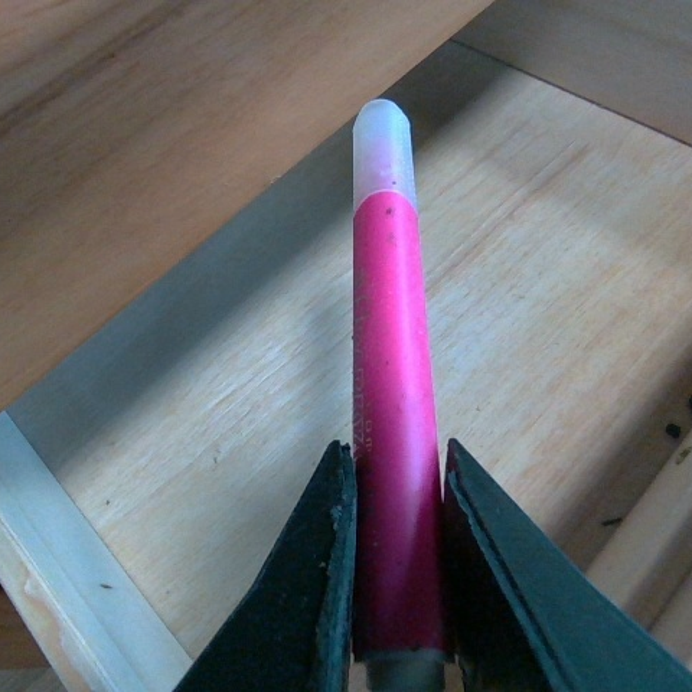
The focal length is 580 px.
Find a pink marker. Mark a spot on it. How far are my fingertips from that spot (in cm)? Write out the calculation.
Where the fingertips would meet: pixel (383, 476), depth ≈ 10.2 cm
Pink marker: pixel (398, 630), depth ≈ 7.9 cm
Forward = object depth - fingertip depth = 7.9 - 10.2 = -2.3 cm
Right of the fingertips ≈ 0.0 cm
Down from the fingertips ≈ 1.7 cm
Straight-line distance = √(forward² + right² + down²) = √((-2.3)² + 0.0² + 1.7²) = 2.9 cm
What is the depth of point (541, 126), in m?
0.302
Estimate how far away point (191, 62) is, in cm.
12.1
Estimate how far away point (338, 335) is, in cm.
26.0
